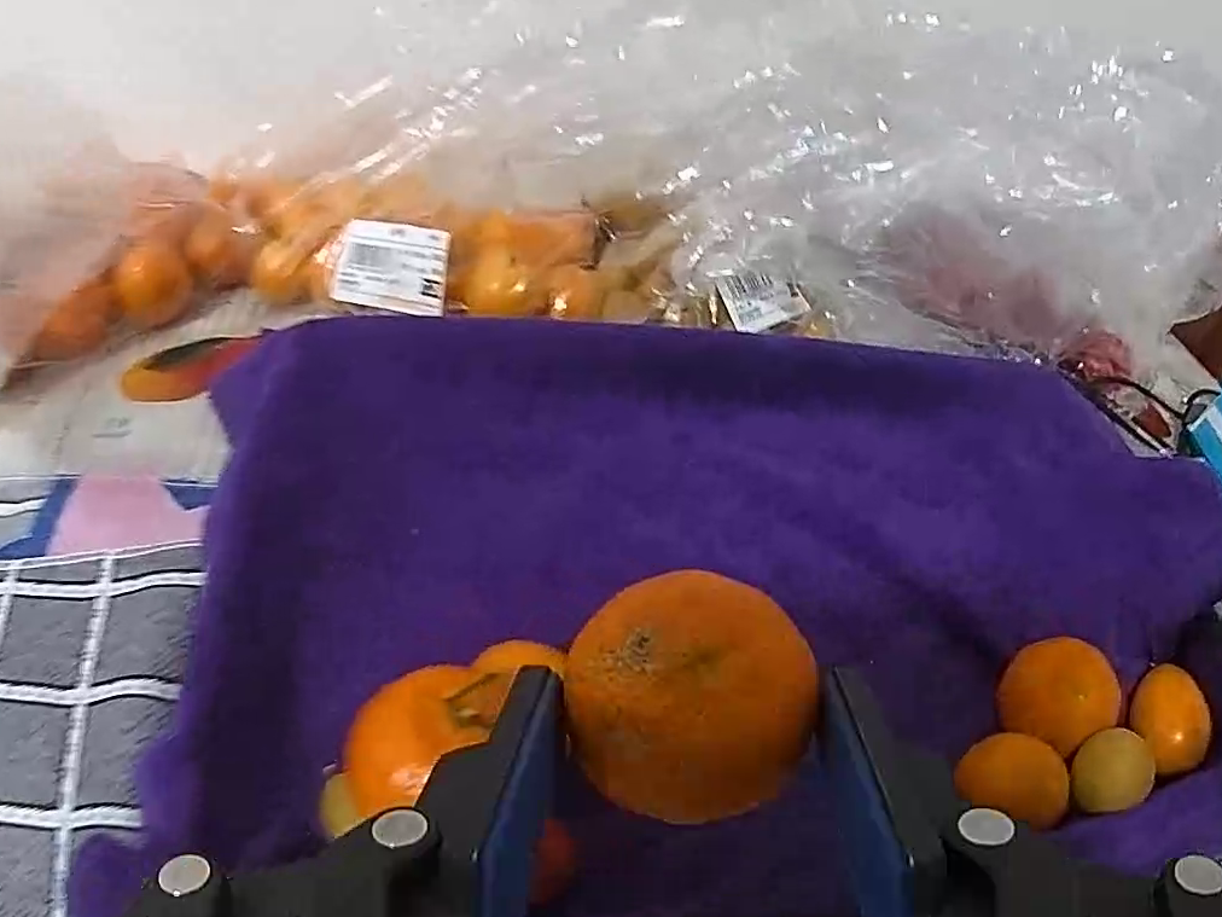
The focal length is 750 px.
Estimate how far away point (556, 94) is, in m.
0.283
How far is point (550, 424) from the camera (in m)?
0.265
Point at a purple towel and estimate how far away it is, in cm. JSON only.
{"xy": [430, 491], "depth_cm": 23.4}
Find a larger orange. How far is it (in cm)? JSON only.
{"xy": [691, 675], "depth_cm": 10.6}
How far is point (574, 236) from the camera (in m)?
0.310
